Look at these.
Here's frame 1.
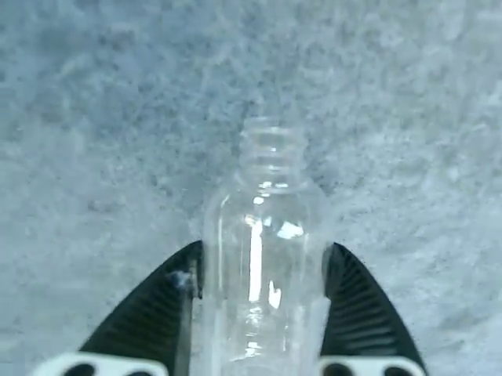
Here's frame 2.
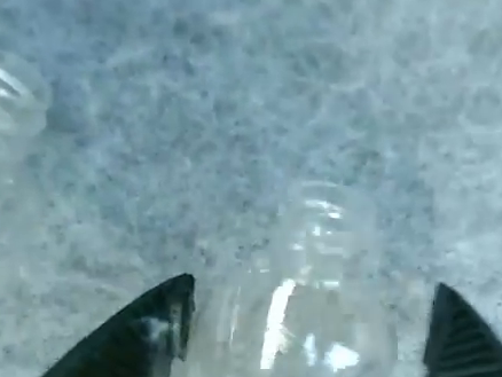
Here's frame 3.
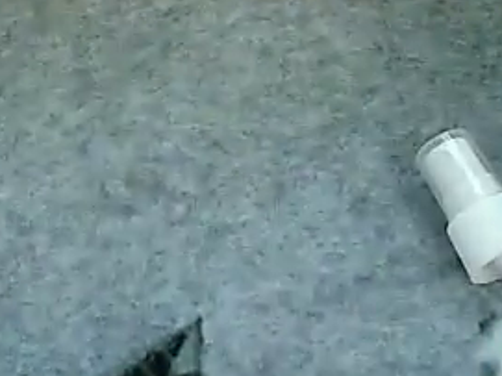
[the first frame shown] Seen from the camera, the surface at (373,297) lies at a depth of 4 inches.
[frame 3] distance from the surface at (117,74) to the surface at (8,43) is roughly 2 inches
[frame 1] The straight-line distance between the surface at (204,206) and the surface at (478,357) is 5 inches.
